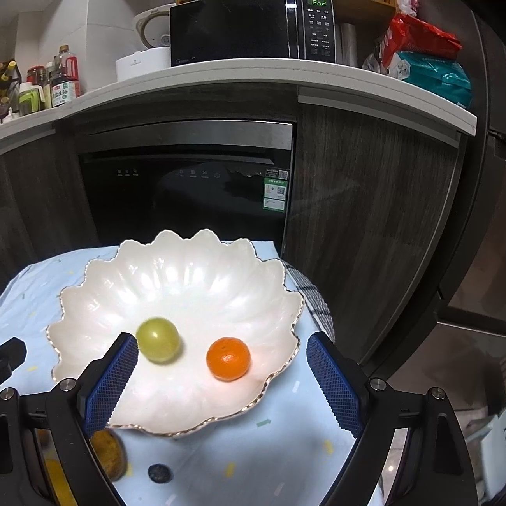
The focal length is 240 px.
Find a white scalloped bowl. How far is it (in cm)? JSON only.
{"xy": [179, 280], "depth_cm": 34.7}
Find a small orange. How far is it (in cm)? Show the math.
Pixel: (229, 359)
Endpoints: (208, 368), (249, 350)
Apparent size = sqrt((249 - 208)^2 + (368 - 350)^2) = 45 px
Real size: about 4.4 cm
Distance = focal length * real size / apparent size = 240 * 4.4 / 45 = 23.5 cm
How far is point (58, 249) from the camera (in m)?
0.62
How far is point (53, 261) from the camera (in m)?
0.42
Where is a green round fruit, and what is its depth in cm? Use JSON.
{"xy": [158, 339], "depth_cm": 23.4}
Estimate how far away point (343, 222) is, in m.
0.41
